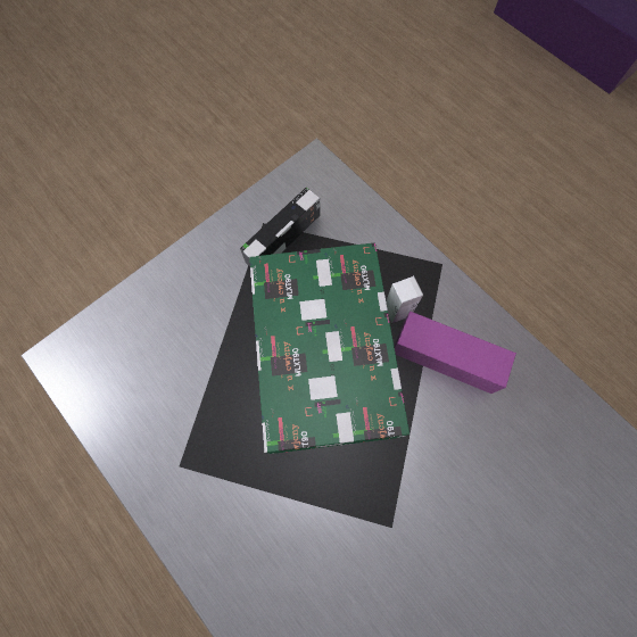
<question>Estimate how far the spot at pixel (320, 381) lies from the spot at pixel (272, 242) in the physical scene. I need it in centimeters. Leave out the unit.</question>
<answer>21.3</answer>
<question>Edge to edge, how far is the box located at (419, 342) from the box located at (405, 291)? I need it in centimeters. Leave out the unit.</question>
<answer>0.5</answer>
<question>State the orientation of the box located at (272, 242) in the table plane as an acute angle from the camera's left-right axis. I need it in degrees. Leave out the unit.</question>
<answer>47</answer>
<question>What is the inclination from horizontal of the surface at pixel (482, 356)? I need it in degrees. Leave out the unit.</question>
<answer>0</answer>
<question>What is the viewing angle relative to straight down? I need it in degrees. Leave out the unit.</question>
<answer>18</answer>
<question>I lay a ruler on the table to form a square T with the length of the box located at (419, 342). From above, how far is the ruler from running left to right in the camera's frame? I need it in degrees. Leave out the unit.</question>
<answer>64</answer>
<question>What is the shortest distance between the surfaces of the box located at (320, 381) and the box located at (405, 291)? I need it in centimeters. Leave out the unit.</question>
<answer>1.0</answer>
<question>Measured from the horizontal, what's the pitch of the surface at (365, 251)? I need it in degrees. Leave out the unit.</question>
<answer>0</answer>
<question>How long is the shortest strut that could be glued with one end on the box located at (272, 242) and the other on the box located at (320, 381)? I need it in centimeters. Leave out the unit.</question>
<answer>0.5</answer>
